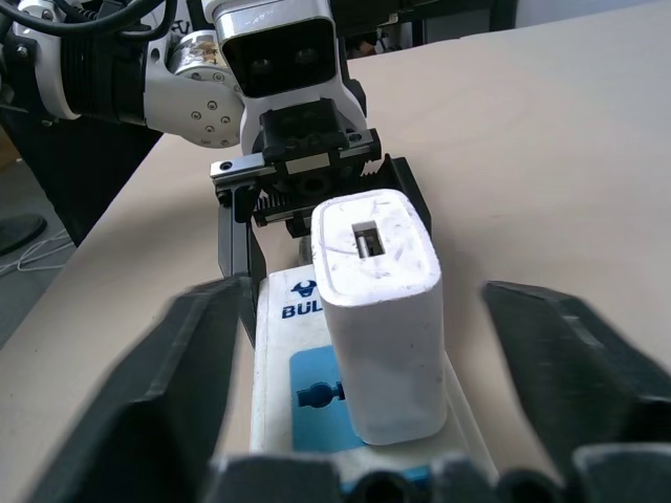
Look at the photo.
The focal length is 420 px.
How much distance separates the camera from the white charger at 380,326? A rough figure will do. The camera sees the white charger at 380,326 at a depth of 8 centimeters.
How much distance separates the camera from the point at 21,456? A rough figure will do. The camera sees the point at 21,456 at a depth of 16 centimeters.
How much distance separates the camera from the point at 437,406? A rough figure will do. The camera sees the point at 437,406 at a depth of 10 centimeters.
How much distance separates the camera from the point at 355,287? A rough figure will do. The camera sees the point at 355,287 at a depth of 8 centimeters.
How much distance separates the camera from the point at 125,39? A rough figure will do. The camera sees the point at 125,39 at a depth of 22 centimeters.
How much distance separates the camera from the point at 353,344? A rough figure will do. The camera sees the point at 353,344 at a depth of 9 centimeters.
